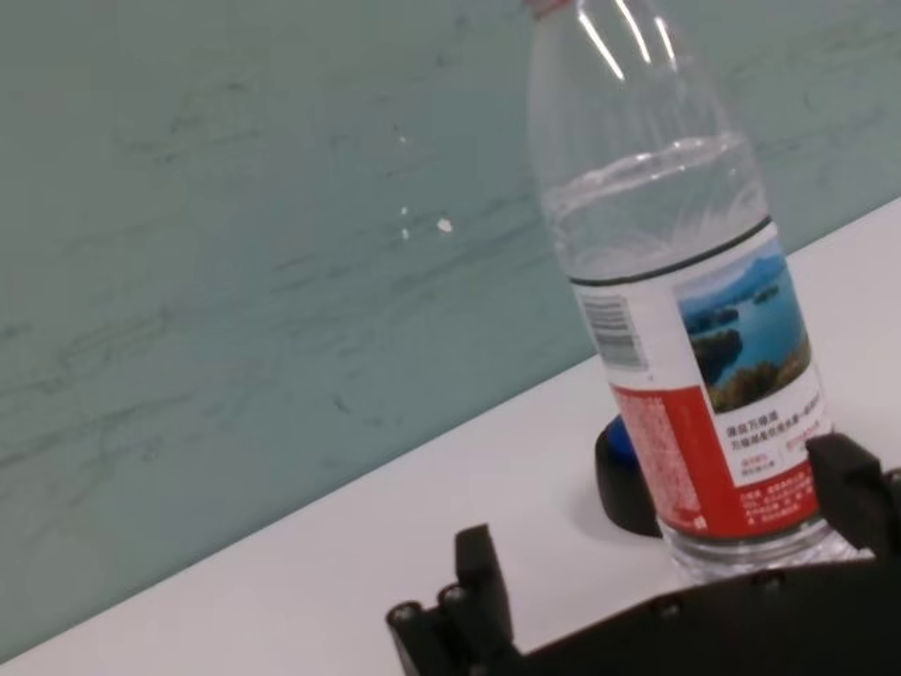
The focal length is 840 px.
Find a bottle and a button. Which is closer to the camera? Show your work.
Bottle: pixel (691, 323), depth ≈ 24.1 cm
Button: pixel (622, 478), depth ≈ 34.8 cm
Comparison: 24.1 < 34.8
Closer to the camera: bottle
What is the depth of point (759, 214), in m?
0.241
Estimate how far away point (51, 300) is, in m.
0.453
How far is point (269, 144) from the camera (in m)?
0.484
